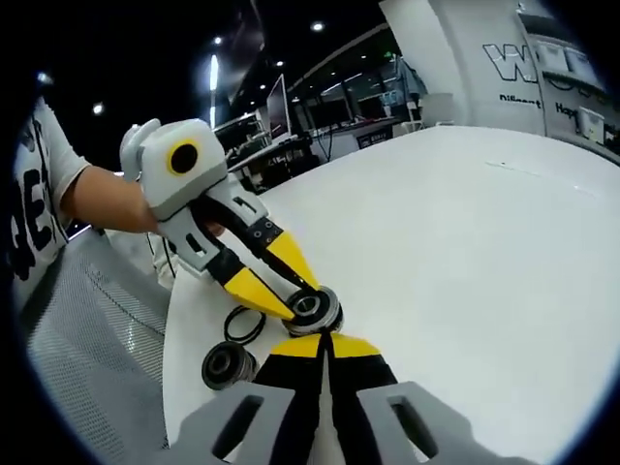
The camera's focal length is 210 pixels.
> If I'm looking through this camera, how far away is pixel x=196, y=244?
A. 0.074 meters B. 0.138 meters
B. 0.138 meters
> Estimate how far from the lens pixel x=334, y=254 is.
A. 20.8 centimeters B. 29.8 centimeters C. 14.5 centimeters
A. 20.8 centimeters
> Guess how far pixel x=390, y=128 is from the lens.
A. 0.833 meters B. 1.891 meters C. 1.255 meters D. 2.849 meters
B. 1.891 meters
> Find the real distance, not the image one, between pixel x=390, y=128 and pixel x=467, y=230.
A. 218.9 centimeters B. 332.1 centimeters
A. 218.9 centimeters
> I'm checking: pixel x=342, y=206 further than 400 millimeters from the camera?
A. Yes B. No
B. No
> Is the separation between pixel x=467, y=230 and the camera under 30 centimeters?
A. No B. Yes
B. Yes
